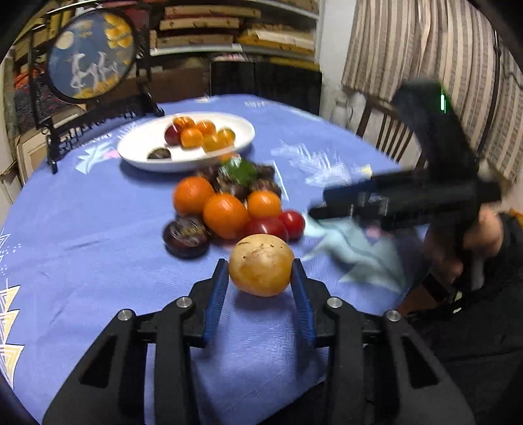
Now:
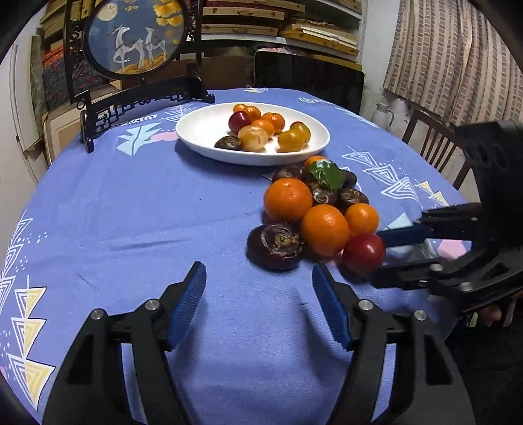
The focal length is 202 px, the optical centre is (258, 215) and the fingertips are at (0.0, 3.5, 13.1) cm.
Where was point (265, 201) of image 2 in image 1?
[173, 199]
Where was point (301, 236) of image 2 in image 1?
[206, 225]
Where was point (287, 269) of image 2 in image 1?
[196, 255]
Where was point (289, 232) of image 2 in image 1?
[196, 224]
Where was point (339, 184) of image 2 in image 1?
[250, 177]
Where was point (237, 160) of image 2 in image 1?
[161, 168]
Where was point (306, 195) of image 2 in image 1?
[208, 189]
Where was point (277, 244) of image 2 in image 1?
[183, 234]
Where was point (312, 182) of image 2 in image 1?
[220, 178]
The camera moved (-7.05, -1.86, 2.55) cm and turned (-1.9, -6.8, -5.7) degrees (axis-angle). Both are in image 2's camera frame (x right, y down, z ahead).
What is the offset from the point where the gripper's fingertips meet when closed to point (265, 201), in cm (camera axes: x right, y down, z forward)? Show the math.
In image 1: (173, 199)
Lens distortion: too large to triangulate
Depth by eye ≈ 18.3 cm
Right of the camera = (x − centre x) × depth ÷ focal length = (265 − 258) × 18.3 ÷ 202 = 0.6 cm
Down from the camera = (y − centre y) × depth ÷ focal length = (201 − 215) × 18.3 ÷ 202 = -1.3 cm
Offset = (right, down, depth) − fingertips = (0.6, -1.3, 18.3) − (0.0, 3.5, 13.1) = (0.6, -4.8, 5.2) cm
Would closing now pinch that exact spot? no
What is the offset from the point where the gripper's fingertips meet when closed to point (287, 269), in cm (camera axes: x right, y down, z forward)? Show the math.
In image 1: (196, 255)
Lens distortion: too large to triangulate
Depth by eye ≈ 16.0 cm
Right of the camera ≈ 2.4 cm
Down from the camera ≈ 4.4 cm
Offset = (right, down, depth) − fingertips = (2.4, 4.4, 16.0) − (0.0, 3.5, 13.1) = (2.4, 0.9, 2.9) cm
Would closing now pinch that exact spot? no
